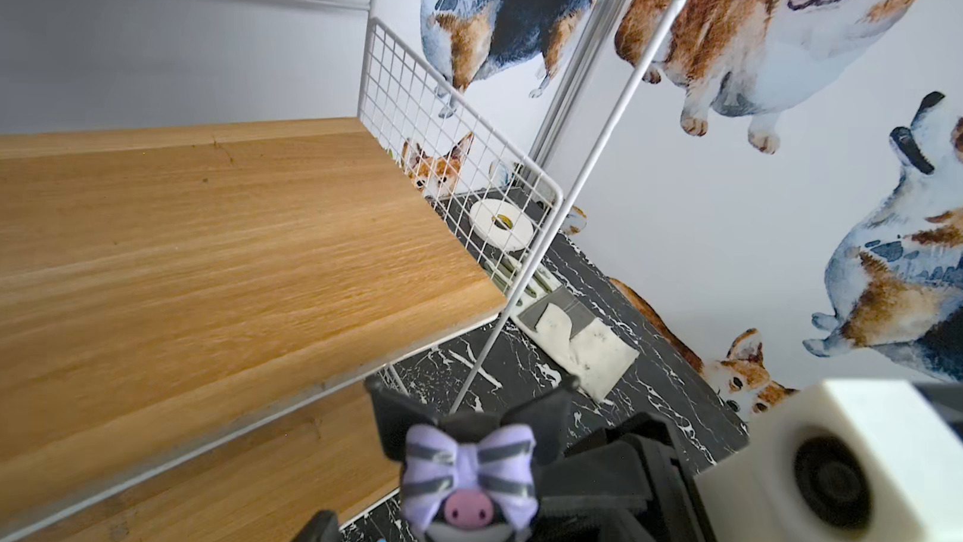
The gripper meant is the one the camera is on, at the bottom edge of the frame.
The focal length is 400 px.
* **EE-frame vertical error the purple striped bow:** 2.1 cm up
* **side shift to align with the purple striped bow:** 0.6 cm to the left
